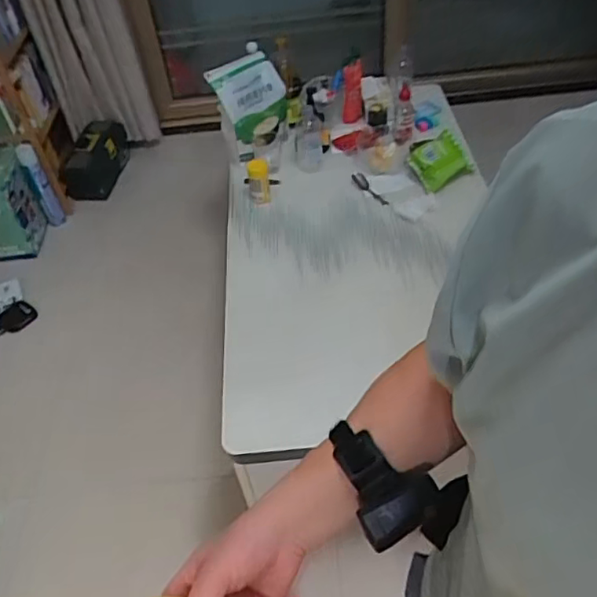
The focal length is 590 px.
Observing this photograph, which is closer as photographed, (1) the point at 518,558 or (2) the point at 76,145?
(1) the point at 518,558

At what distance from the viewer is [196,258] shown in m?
1.893

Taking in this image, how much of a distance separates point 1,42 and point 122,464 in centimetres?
126.7

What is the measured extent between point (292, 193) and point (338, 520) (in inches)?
38.09

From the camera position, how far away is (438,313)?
1.158 ft

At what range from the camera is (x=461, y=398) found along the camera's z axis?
1.100 ft

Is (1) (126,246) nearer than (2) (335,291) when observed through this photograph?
No

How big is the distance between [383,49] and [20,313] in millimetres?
1289

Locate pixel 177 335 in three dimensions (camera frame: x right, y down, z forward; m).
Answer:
(-0.408, 0.125, 1.975)

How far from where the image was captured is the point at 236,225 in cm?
133.5

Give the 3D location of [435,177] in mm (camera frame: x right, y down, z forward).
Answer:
(321, -282, 1376)

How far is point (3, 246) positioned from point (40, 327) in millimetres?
268

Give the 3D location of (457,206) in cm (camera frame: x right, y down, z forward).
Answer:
(36.5, -21.0, 134.7)

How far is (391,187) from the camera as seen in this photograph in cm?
138.3

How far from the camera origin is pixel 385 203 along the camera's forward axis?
137.3 centimetres

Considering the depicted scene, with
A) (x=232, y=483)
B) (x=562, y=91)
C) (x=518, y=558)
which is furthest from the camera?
(x=562, y=91)

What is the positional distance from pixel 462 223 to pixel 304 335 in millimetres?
446

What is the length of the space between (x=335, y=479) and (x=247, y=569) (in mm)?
101

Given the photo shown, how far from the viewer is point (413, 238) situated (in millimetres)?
1357

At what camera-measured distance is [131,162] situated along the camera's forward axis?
1.710 m

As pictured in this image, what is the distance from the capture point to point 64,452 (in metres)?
1.788

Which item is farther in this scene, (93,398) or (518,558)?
(93,398)

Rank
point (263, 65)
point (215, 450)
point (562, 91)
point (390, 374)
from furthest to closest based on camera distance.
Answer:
1. point (215, 450)
2. point (562, 91)
3. point (263, 65)
4. point (390, 374)
